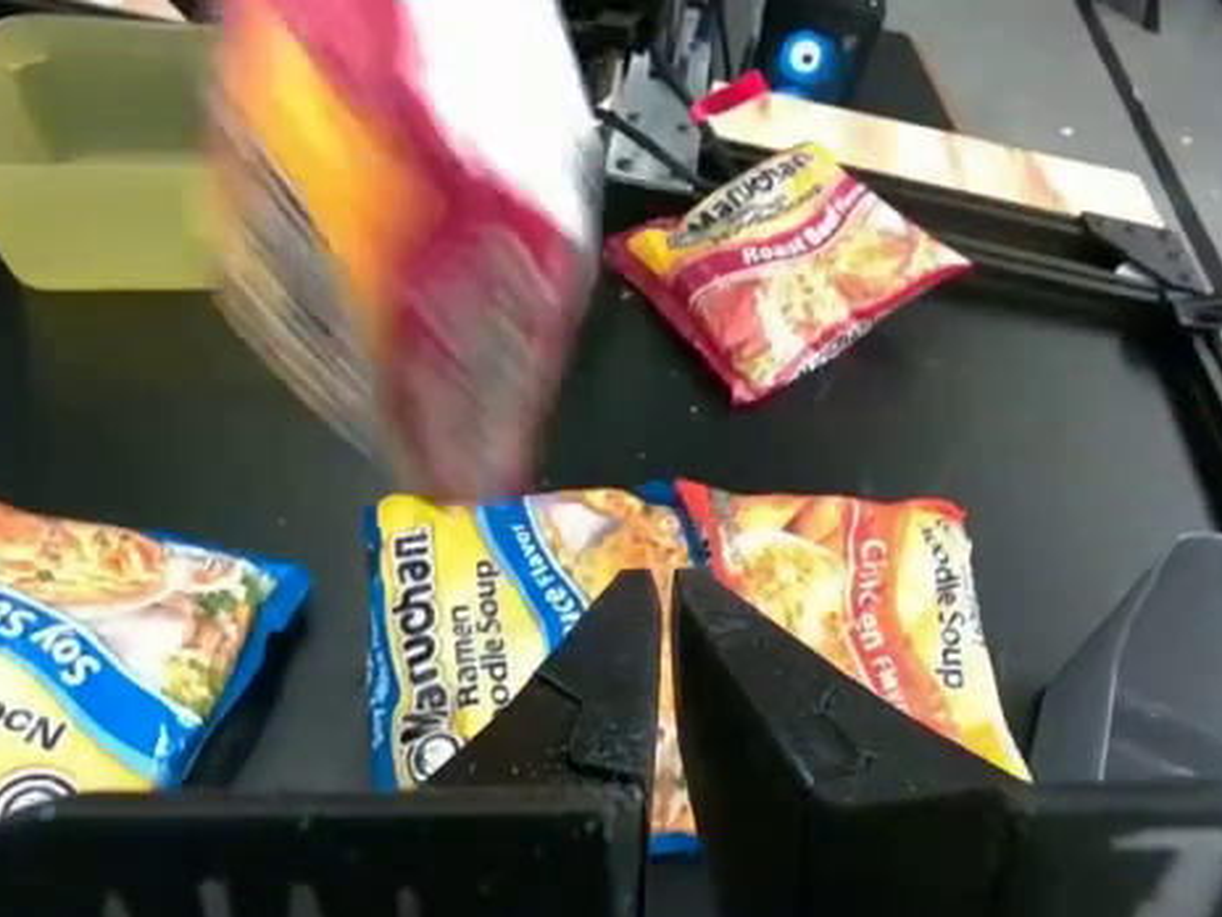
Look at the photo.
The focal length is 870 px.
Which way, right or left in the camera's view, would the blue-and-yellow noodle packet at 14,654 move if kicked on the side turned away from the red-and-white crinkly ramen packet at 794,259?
right
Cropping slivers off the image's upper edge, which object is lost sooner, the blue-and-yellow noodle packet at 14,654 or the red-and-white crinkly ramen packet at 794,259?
the red-and-white crinkly ramen packet
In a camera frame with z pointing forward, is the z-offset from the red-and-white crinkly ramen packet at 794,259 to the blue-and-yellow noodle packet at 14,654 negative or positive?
negative
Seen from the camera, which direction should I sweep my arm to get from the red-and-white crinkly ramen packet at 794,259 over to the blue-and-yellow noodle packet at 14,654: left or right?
left
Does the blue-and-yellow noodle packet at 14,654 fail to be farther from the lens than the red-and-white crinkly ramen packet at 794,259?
yes
